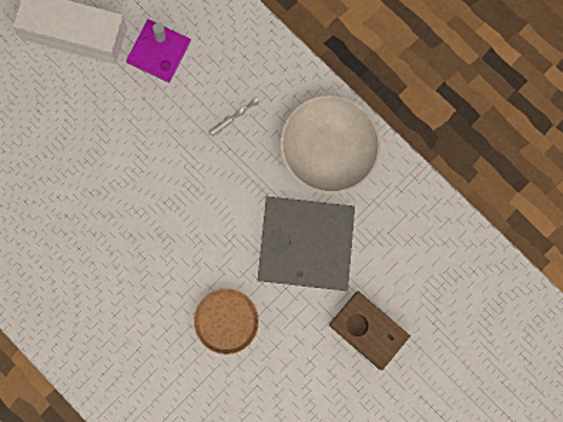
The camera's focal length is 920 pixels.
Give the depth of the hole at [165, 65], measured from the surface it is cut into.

0.3 inches.

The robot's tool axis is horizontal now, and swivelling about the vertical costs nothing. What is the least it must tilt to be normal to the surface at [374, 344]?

90 deg.

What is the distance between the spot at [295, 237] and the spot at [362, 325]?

5.3 inches.

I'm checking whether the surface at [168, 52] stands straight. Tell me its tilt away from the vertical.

90 deg.

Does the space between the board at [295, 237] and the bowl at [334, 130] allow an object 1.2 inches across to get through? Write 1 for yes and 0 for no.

0

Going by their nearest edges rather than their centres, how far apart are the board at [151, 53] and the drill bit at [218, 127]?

3.2 inches.

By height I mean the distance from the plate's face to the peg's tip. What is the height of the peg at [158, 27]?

1.4 inches.

